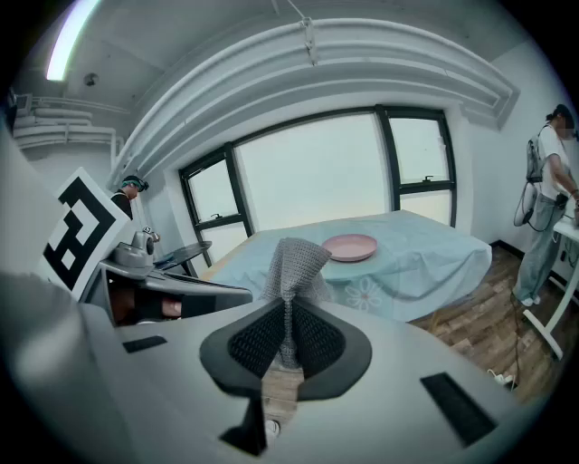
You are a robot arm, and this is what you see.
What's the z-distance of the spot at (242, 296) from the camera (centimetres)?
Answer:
Roughly 12.2 centimetres
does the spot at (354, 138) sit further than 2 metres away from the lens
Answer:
No
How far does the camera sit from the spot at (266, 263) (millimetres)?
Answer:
Roughly 635 millimetres
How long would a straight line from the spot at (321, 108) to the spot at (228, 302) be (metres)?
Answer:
Roughly 1.593 metres
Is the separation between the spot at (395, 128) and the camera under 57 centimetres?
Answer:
No
